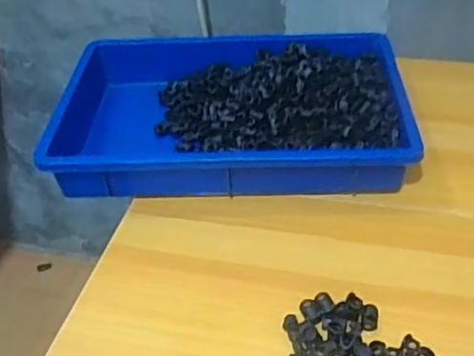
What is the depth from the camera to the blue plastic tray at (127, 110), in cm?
66.7
